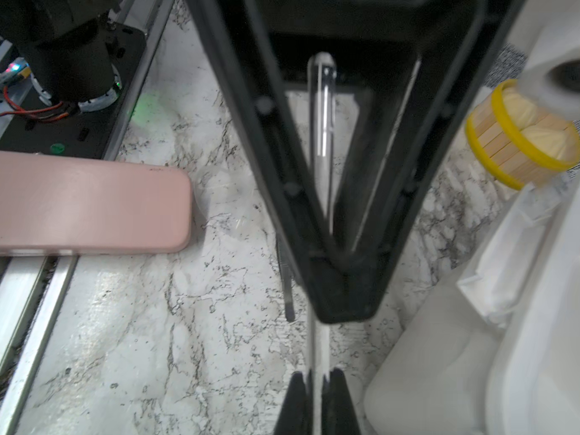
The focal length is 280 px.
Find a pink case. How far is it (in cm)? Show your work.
Pixel: (2, 202)
Edges: (51, 253), (56, 156)
Apparent size = sqrt((56 - 51)**2 + (253 - 156)**2) = 97 px
Physical size ~ 7.0 cm
Depth = focal length * physical size / apparent size = 280 * 7.0 / 97 = 20.2 cm
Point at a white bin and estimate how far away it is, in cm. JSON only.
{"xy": [551, 380], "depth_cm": 32.7}
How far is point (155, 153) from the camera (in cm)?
28.8
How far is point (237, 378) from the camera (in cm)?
23.2
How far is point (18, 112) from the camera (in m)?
0.25
